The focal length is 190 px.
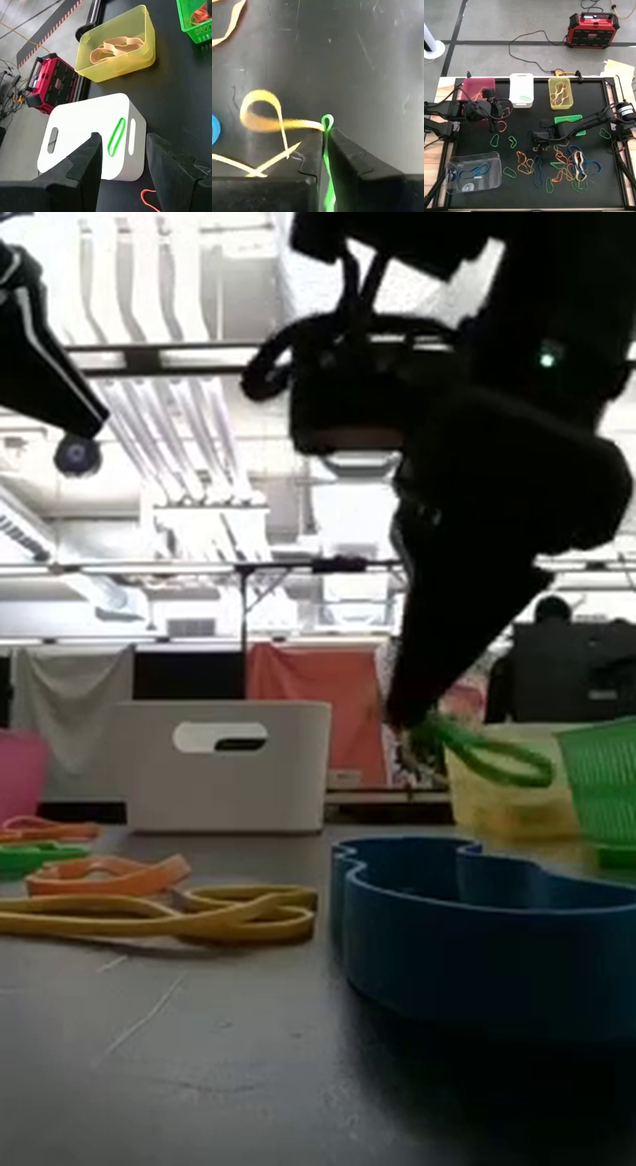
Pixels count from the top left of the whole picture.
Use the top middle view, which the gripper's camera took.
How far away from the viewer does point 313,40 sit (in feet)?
0.538

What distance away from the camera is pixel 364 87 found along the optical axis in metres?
0.174

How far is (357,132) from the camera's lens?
0.171 metres

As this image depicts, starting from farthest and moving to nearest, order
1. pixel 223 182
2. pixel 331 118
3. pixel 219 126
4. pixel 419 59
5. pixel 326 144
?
pixel 419 59, pixel 331 118, pixel 219 126, pixel 326 144, pixel 223 182

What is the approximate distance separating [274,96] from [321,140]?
81 mm

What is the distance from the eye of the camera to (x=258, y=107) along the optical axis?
153mm

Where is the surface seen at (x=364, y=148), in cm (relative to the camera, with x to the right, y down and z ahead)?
(4.2, 3.7, 17.3)

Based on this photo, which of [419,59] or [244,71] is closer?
[244,71]

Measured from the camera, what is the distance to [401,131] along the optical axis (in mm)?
182

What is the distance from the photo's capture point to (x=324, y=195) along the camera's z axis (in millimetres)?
163

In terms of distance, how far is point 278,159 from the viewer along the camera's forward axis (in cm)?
15.5

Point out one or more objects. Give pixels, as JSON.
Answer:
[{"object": "green band", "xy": [327, 154]}]

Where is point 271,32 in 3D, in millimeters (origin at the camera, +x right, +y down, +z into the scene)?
(-39, -61, 156)

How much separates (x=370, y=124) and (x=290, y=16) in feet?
0.386

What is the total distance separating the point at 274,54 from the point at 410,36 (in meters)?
0.130

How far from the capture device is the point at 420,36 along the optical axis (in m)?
0.189

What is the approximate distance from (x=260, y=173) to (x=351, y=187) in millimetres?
105

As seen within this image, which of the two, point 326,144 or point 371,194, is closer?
point 371,194
